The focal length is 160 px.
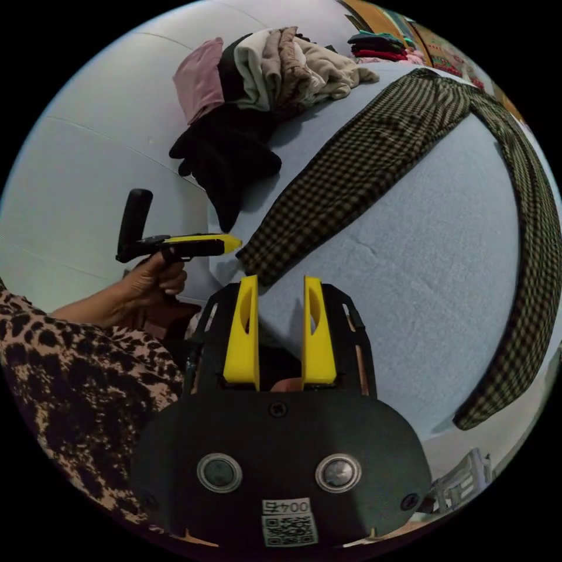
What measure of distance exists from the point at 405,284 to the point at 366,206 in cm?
13.3

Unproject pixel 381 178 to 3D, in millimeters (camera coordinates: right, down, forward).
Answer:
(159, -168, 197)

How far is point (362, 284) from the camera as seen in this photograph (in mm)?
214

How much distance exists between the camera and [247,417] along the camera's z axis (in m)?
0.042

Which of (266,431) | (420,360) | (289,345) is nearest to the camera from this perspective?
(266,431)

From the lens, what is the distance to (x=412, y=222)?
0.182m

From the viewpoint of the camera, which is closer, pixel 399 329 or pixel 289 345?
pixel 399 329

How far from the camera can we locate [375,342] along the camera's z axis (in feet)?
0.618

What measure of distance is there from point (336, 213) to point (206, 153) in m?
0.385

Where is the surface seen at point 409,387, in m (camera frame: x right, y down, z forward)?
(0.164, 0.131, 0.146)

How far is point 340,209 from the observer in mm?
228

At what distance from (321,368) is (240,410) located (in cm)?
3.7

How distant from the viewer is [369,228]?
0.721 ft

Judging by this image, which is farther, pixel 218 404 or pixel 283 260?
pixel 283 260

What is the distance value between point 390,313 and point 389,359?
61 millimetres

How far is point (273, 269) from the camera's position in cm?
27.3

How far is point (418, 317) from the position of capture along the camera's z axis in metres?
0.163

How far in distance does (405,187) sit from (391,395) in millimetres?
308

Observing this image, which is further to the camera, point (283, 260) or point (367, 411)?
point (283, 260)

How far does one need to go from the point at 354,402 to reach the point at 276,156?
1.402 feet

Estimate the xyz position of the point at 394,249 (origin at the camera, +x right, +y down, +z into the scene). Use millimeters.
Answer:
(158, -51, 195)

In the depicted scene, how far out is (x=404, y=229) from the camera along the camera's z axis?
0.188m

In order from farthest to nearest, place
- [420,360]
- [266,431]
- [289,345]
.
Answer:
[289,345] > [420,360] > [266,431]
